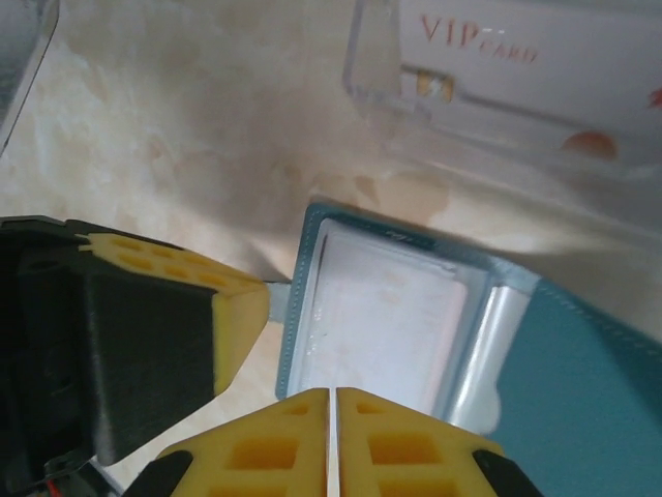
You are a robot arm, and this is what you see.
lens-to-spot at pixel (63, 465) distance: 0.11 m
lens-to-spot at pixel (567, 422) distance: 0.12 m
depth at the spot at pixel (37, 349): 0.10 m
